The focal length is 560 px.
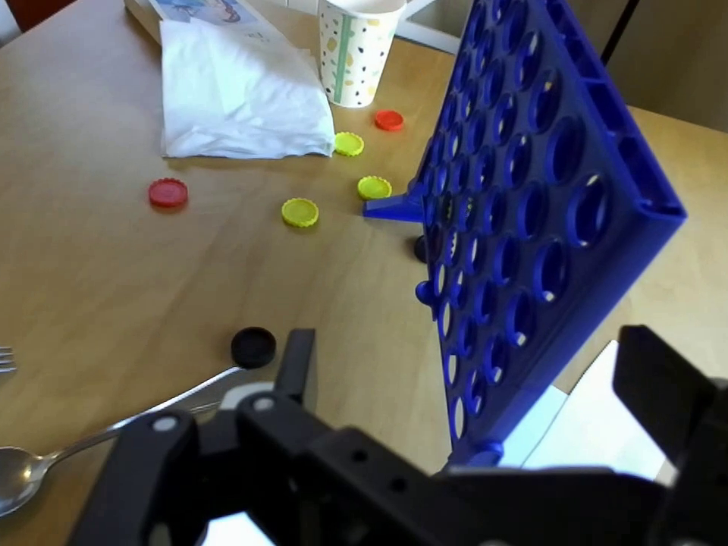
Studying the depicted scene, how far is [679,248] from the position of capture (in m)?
0.552

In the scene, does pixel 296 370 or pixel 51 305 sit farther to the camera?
pixel 51 305

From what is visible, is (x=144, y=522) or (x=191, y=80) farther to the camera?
(x=191, y=80)

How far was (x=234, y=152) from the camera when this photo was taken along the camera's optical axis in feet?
1.738

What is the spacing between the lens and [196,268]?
1.434 feet

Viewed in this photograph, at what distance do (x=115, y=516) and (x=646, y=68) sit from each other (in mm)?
1499

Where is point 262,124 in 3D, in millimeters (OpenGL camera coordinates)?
(-102, 148, -556)

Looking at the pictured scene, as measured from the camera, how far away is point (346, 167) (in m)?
0.549

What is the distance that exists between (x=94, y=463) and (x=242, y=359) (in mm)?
107

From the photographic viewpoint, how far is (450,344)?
342mm

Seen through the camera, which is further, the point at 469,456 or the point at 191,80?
the point at 191,80

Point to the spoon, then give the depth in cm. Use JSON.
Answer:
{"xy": [6, 478], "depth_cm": 29.9}

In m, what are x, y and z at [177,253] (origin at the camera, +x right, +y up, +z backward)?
(-0.149, 0.015, -0.445)

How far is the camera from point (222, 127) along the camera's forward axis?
537 mm

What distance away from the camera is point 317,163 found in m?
0.545

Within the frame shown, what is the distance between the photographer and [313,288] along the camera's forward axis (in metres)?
0.443

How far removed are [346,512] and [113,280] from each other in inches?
15.01

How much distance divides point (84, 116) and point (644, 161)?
516mm

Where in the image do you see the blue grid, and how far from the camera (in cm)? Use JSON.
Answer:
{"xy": [561, 199], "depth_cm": 21.3}
